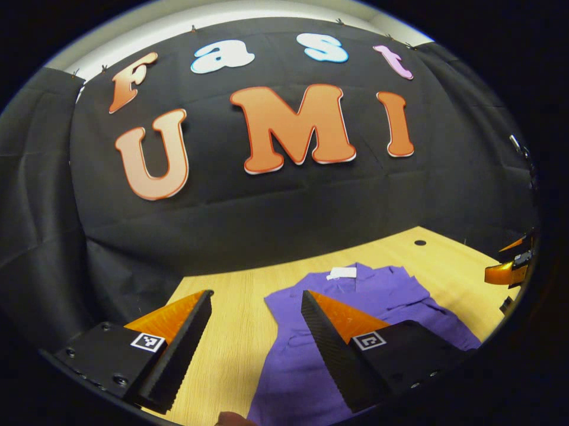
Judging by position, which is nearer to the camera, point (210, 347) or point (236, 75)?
point (210, 347)

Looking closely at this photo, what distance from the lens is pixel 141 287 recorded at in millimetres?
622

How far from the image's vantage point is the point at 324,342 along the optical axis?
0.284 feet

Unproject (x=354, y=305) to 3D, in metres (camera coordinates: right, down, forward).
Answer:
(0.195, 0.271, 0.425)

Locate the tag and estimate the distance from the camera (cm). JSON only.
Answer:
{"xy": [342, 273], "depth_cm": 62.0}

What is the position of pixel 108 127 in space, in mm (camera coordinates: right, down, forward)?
(-712, -427, 449)

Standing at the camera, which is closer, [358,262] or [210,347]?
[210,347]

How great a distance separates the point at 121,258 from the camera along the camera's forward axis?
0.60 meters

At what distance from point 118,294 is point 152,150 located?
75.3 cm

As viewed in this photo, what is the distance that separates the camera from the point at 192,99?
19.18 inches

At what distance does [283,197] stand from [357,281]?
1.329 feet

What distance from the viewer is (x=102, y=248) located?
562mm

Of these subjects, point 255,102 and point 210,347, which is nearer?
point 210,347

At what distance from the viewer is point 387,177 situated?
69.7 centimetres

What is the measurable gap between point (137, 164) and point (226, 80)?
47.7 centimetres

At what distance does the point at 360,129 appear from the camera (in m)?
0.59

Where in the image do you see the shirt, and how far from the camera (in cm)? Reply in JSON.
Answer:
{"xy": [368, 296], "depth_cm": 45.2}

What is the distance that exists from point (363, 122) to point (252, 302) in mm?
797

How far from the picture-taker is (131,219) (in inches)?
22.51
